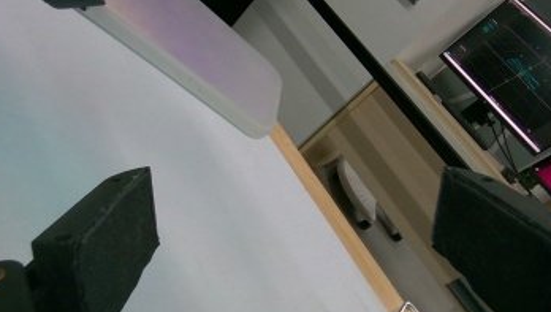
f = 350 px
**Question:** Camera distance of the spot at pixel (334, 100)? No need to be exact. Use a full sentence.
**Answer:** From the lens, the spot at pixel (334, 100) is about 1.5 metres away.

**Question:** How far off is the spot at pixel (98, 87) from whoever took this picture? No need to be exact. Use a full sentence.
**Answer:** The spot at pixel (98, 87) sits 0.3 metres from the camera.

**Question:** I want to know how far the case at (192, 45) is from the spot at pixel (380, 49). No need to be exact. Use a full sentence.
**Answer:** As the crow flies, the case at (192, 45) to the spot at pixel (380, 49) is 1.3 metres.

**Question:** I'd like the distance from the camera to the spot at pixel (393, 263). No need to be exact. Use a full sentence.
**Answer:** In this image, the depth of the spot at pixel (393, 263) is roughly 1.9 metres.

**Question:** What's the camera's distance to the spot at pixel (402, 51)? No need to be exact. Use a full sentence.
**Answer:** Looking through the camera, the spot at pixel (402, 51) is about 1.3 metres away.

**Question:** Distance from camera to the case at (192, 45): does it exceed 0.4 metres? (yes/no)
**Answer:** no

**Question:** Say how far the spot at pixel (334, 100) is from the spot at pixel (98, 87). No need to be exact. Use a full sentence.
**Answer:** The spot at pixel (334, 100) and the spot at pixel (98, 87) are 1.3 metres apart.

